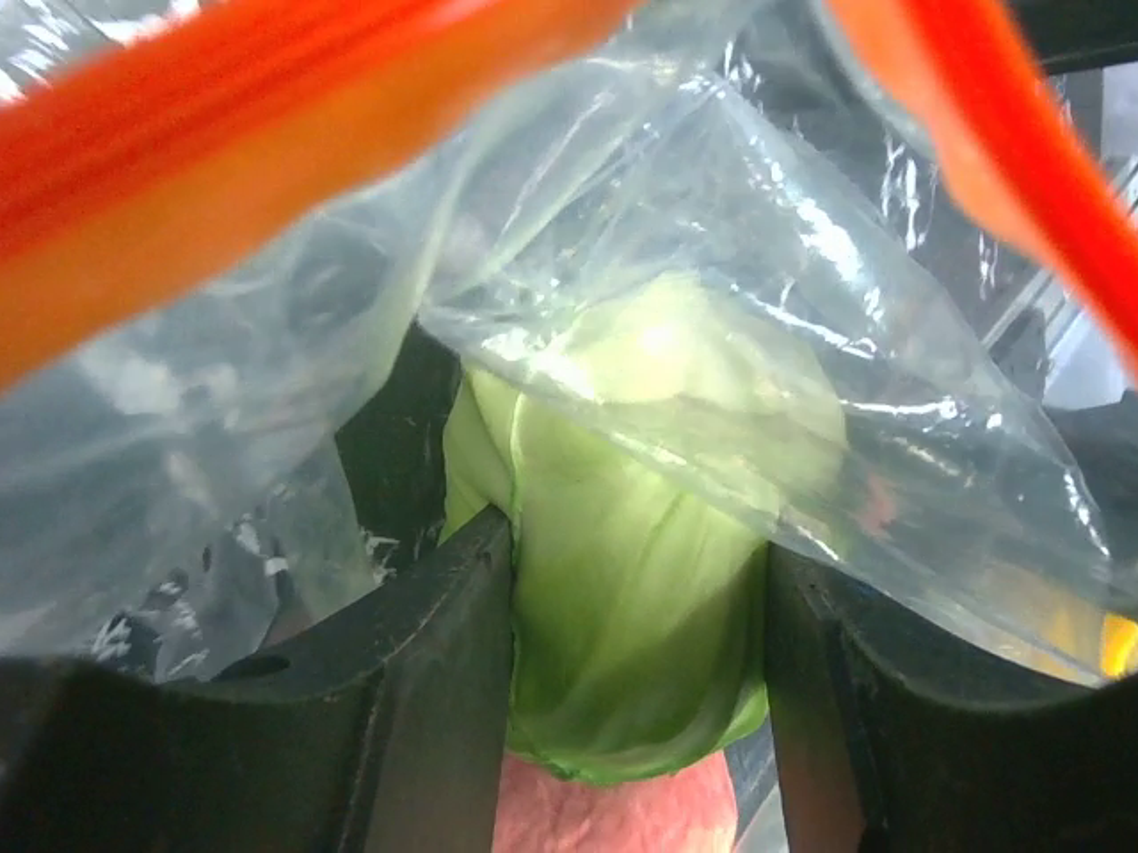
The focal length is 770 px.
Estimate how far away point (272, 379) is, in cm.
15.4
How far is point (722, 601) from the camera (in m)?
0.12
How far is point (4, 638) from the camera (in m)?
0.13
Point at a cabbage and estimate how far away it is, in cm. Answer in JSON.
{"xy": [641, 564], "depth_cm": 11.7}
